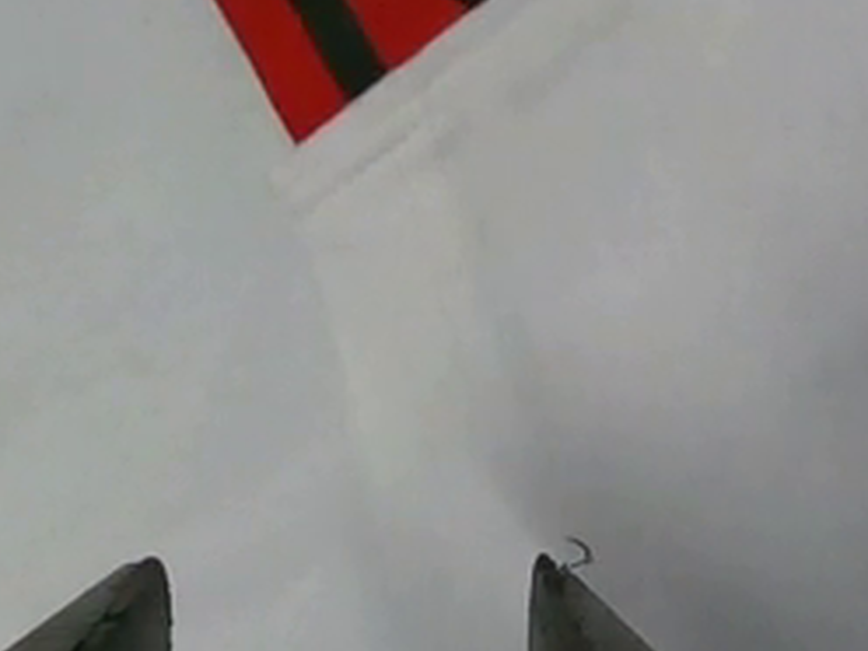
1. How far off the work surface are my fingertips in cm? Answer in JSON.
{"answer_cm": 6.0}
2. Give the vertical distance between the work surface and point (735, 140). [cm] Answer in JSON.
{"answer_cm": 0.0}
